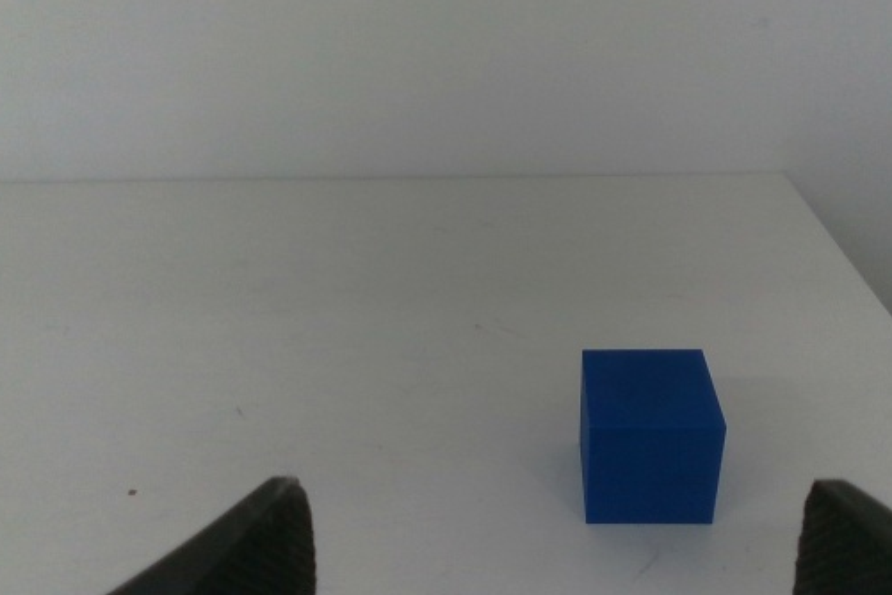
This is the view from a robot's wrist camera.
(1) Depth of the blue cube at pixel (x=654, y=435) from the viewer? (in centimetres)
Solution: approximately 29.5 centimetres
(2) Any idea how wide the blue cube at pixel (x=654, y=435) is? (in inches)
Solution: approximately 2.1 inches
